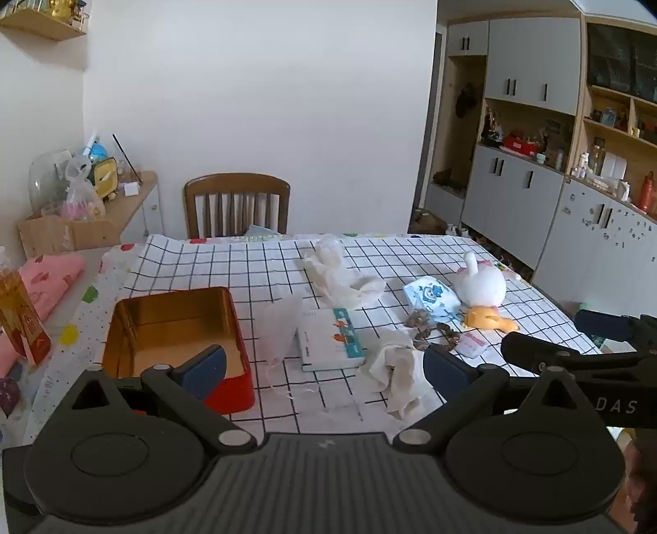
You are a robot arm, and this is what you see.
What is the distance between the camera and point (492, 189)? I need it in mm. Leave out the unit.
2343

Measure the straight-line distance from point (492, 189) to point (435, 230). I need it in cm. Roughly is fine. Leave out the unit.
75

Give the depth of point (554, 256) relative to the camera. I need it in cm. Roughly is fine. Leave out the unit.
182

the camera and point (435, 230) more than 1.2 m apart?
yep

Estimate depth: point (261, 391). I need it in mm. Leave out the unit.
360

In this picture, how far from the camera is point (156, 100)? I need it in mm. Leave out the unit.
970

